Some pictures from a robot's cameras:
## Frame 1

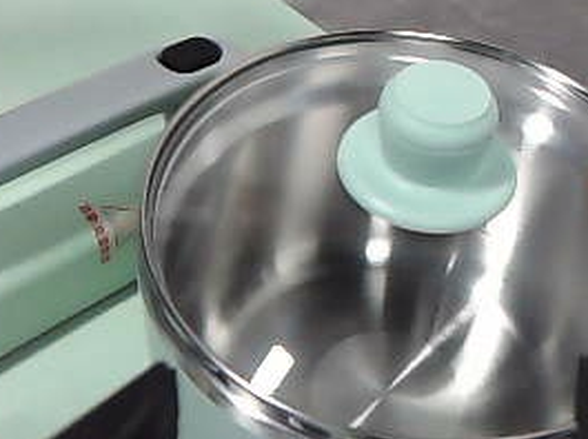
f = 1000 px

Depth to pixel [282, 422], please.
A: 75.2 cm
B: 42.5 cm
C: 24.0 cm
C

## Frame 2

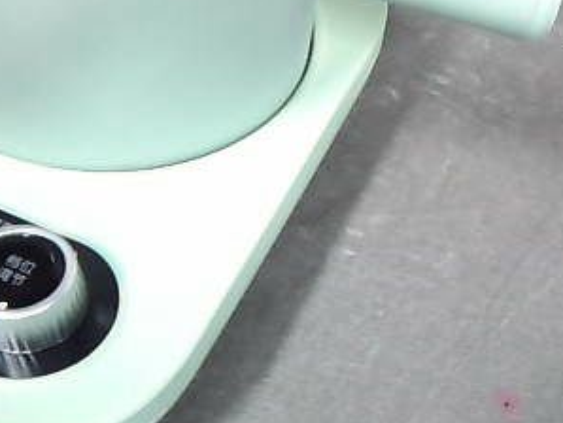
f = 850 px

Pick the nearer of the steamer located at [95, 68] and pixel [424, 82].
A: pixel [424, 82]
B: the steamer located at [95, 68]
B

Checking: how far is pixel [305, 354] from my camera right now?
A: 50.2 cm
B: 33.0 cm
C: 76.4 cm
B

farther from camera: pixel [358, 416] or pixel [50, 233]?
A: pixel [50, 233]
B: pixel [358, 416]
B

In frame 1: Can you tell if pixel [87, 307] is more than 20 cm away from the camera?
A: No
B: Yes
B

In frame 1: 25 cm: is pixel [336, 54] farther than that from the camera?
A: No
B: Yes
B

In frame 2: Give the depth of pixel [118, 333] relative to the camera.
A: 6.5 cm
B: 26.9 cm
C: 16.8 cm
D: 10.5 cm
B

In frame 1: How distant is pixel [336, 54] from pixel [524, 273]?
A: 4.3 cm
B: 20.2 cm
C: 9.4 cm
C

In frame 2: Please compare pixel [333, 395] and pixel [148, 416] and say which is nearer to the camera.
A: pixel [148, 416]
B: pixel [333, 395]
A

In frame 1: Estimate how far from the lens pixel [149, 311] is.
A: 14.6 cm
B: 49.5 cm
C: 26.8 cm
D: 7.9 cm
C

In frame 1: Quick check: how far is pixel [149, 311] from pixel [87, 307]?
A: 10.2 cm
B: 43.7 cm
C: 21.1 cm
A

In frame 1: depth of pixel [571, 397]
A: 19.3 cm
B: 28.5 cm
B

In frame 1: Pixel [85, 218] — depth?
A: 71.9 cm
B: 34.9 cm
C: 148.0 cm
B

